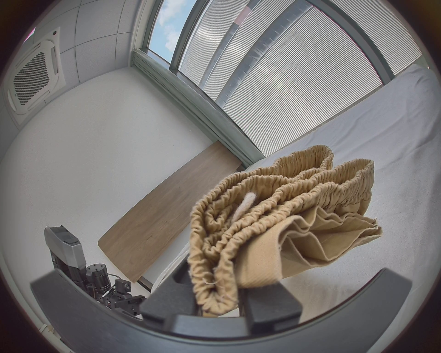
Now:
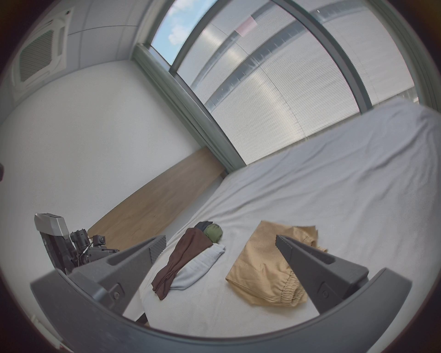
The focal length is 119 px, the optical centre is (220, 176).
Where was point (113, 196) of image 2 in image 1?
[122, 202]
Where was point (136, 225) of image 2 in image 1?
[147, 232]
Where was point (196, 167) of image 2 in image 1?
[209, 165]
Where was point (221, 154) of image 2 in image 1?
[236, 149]
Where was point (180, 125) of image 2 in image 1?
[189, 123]
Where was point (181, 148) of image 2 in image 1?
[192, 146]
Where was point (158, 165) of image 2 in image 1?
[169, 166]
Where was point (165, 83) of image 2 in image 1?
[168, 82]
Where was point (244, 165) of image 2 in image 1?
[262, 157]
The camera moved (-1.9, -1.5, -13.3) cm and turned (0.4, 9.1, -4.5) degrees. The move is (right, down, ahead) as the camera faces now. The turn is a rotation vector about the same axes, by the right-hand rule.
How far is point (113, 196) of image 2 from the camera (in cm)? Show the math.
Match in image 1: (122, 202)
Lens distortion: too large to triangulate
Depth by eye ≈ 76.7 cm
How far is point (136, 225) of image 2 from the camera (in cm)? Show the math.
Match in image 1: (147, 232)
Lens distortion: too large to triangulate
Depth by eye ≈ 77.5 cm
